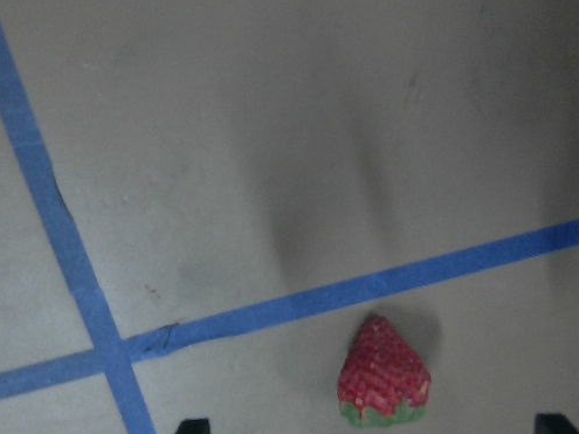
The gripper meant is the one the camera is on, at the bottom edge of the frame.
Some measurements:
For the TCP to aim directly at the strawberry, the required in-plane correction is 0.6 cm right and 0.9 cm up.
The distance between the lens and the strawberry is 17.8 cm.
